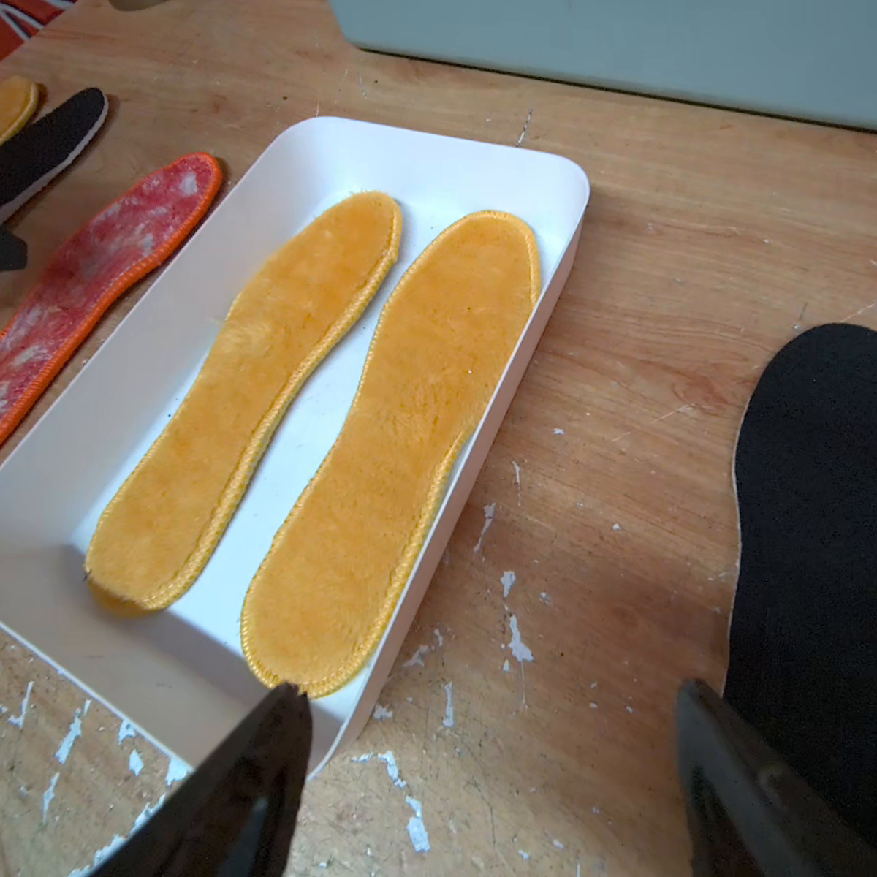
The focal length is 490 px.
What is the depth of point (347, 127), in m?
0.28
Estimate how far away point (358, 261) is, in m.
0.27
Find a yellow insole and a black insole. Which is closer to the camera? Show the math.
Yellow insole: at (310, 290), depth: about 26.3 cm
Black insole: at (851, 607), depth: about 17.4 cm
Depths: 17.4 < 26.3
Closer: black insole
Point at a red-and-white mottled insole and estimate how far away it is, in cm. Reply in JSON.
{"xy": [125, 242], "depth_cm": 31.6}
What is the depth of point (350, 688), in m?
0.19
